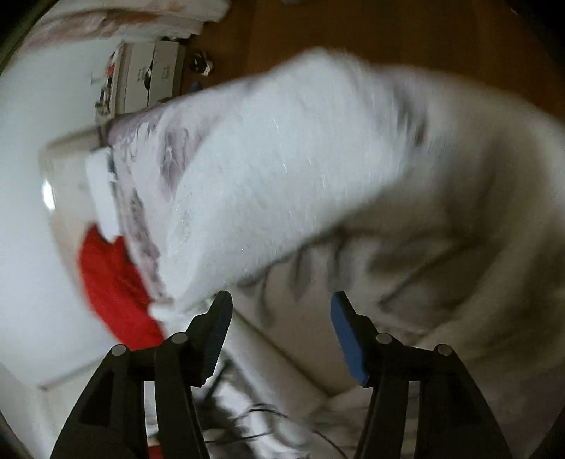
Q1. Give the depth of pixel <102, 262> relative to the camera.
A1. 113.6 cm.

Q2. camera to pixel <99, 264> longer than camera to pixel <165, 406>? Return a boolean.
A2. True

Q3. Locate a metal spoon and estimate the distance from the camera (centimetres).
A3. Not in frame.

